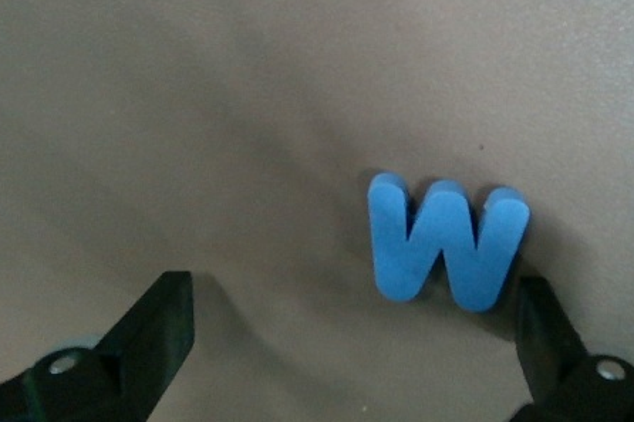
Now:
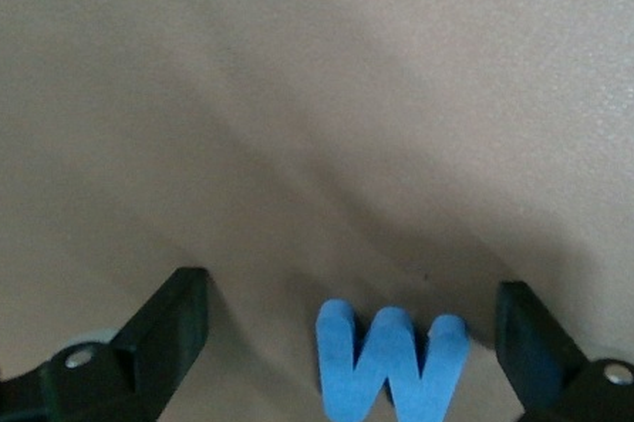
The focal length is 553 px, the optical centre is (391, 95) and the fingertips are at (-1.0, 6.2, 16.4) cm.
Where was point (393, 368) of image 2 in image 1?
[448, 239]
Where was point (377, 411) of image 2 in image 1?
[429, 289]
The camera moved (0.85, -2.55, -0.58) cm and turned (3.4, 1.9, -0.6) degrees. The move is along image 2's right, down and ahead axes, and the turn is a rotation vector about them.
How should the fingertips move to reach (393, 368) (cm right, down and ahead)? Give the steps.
In image 1: (448, 239)
Lens distortion: small
Without the rotation = (448, 239) rotated by (-3.4, -1.9, 0.6) degrees = (429, 275)
Parallax in y = 275 − 368 = -93 px
Pixels from centre = 275 − 95 = 180 px
Depth = (focal length × move down − pixels from centre × move ahead) / parallax = (553 × (-2.55) − 180 × (-0.58)) / (-93) = (-1410.15 − (-104.4)) / (-93) = -1305.75 / (-93) = 14.0 cm
Right of the camera = (x − centre x) × depth / focal length = (393 − 391) × 14.0 / 553 = 0.1 cm
Down from the camera = (y − centre y) × depth / focal length = (368 − 95) × 14.0 / 553 = 6.9 cm
From the fingertips = (right, down, depth) − fingertips = (0.1, 6.9, 14.0) − (-1.0, 6.2, 16.4) = (1.1, 0.7, -2.4) cm
Between the fingers? yes
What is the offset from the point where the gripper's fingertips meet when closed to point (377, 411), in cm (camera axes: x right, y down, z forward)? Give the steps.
In image 1: (429, 289)
Lens distortion: small
Without the rotation = (429, 289) rotated by (-3.4, -1.9, 0.6) degrees = (409, 327)
Parallax in y = 327 − 411 = -84 px
Pixels from centre = 327 − 95 = 232 px
Depth = (focal length × move down − pixels from centre × move ahead) / parallax = (553 × (-2.55) − 232 × (-0.58)) / (-84) = (-1410.15 − (-134.56)) / (-84) = -1275.59 / (-84) = 15.2 cm
Right of the camera = (x − centre x) × depth / focal length = (377 − 391) × 15.2 / 553 = -0.4 cm
Down from the camera = (y − centre y) × depth / focal length = (411 − 95) × 15.2 / 553 = 8.7 cm
From the fingertips = (right, down, depth) − fingertips = (-0.4, 8.7, 15.2) − (-1.0, 6.2, 16.4) = (0.6, 2.5, -1.2) cm
Between the fingers? no
